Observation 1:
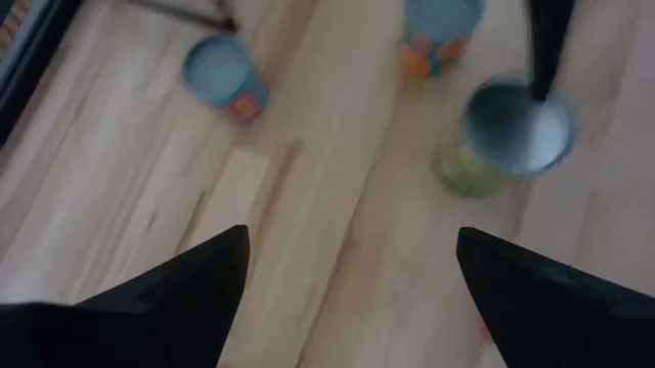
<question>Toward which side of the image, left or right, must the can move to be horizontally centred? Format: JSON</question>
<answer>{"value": "right"}</answer>
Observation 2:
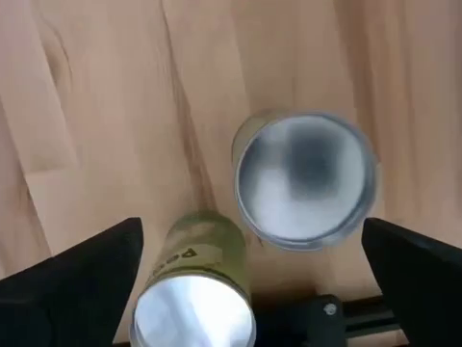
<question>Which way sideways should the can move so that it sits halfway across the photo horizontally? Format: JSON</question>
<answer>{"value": "left"}</answer>
